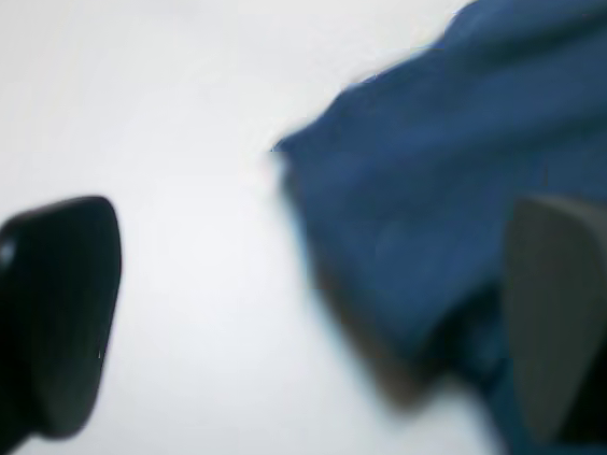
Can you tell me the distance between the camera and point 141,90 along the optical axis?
11.16 inches

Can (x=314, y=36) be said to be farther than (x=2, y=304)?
Yes

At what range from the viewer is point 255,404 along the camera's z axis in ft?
0.75

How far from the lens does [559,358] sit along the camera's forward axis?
0.08 m

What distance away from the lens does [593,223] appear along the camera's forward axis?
7.4cm

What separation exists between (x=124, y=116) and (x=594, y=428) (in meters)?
0.25

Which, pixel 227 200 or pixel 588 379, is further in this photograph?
pixel 227 200

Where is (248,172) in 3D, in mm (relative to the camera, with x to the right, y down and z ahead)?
(-25, -25, 269)

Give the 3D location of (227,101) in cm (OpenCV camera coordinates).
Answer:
(-3.6, -5.9, 28.4)

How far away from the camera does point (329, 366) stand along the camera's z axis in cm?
23.6

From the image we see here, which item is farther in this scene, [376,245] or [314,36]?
[314,36]

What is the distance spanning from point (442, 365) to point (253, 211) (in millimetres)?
105

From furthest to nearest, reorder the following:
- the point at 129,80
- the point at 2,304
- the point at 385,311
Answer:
the point at 129,80
the point at 385,311
the point at 2,304

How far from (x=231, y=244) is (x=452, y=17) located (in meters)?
0.16

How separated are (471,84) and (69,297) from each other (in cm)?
22.7

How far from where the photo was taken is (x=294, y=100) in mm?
285

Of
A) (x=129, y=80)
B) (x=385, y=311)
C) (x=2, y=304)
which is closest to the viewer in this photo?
(x=2, y=304)

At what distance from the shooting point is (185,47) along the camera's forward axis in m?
0.29

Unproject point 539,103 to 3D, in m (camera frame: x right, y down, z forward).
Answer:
(0.105, -0.055, 0.262)

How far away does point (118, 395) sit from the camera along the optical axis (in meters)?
0.23

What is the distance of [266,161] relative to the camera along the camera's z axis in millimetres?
272

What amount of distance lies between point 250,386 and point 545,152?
0.16m
